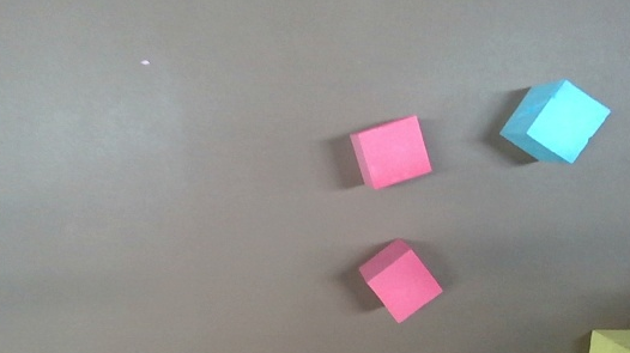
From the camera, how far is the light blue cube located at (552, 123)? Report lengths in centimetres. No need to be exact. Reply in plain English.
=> From the lens, the light blue cube located at (552, 123) is about 46 centimetres away.
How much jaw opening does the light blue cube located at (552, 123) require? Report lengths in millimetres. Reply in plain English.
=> The real width of the light blue cube located at (552, 123) is roughly 80 millimetres.
